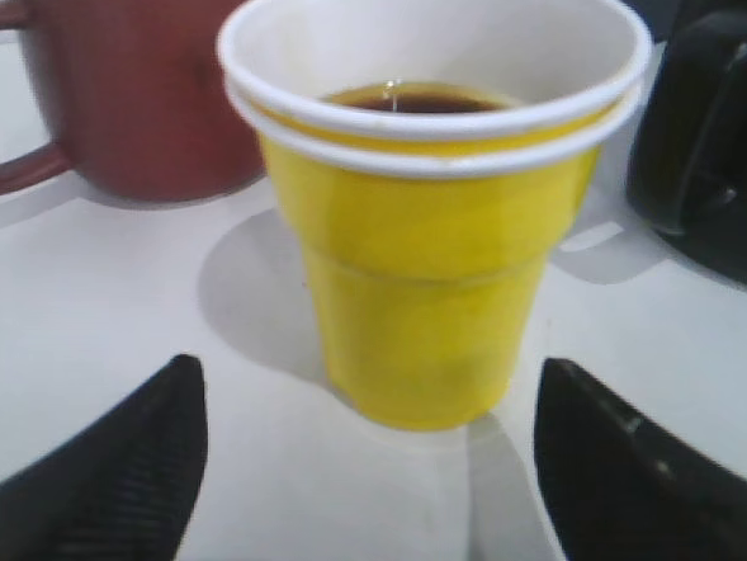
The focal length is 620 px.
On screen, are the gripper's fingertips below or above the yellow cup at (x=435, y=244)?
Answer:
below
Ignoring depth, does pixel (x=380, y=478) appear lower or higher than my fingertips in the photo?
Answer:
lower
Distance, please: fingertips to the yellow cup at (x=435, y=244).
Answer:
44 millimetres
